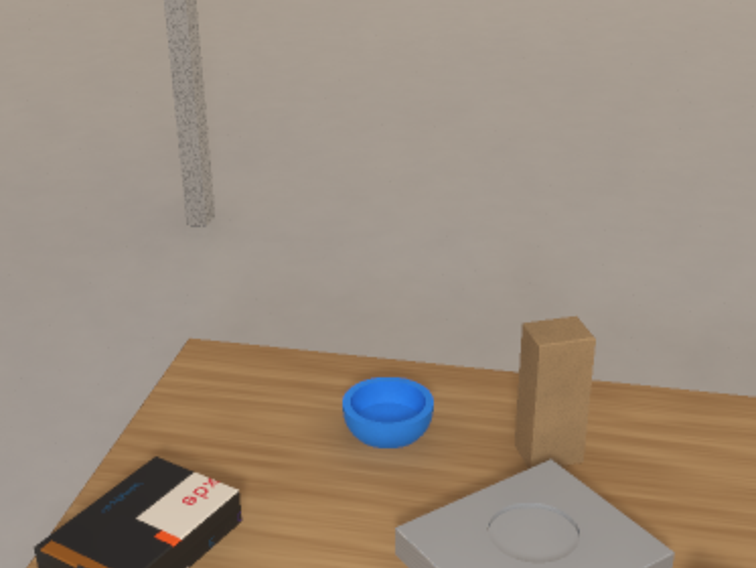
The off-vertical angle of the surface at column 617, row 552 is 90 degrees.
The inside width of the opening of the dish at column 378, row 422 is 4 cm.
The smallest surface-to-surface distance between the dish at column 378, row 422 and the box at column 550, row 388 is 5 cm.
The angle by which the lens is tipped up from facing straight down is 62 degrees.
